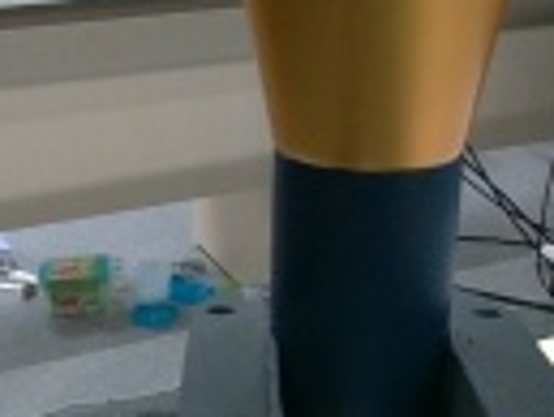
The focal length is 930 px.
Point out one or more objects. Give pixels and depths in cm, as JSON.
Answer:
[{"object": "wooden spoon", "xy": [371, 109], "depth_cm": 7.8}]

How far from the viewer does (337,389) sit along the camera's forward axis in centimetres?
9.0

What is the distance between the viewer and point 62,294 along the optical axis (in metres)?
1.899

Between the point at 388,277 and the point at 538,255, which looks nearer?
the point at 388,277

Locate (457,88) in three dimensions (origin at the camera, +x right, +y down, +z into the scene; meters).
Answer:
(0.015, -0.010, 0.079)

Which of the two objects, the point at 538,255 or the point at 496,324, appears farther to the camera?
the point at 538,255

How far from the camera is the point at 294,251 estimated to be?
0.285 ft

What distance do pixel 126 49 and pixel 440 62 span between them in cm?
143.0

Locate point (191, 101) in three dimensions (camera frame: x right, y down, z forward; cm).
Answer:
(-14.1, -17.2, 154.3)

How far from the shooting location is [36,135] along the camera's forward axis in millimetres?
1457

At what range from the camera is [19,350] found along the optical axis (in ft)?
5.831

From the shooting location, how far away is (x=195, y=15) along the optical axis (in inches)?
58.64

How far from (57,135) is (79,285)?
0.517 metres

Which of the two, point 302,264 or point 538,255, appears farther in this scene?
point 538,255

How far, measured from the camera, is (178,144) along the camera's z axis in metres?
1.562

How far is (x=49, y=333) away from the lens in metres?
1.836

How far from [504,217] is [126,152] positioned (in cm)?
82.0

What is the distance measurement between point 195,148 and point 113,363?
452mm
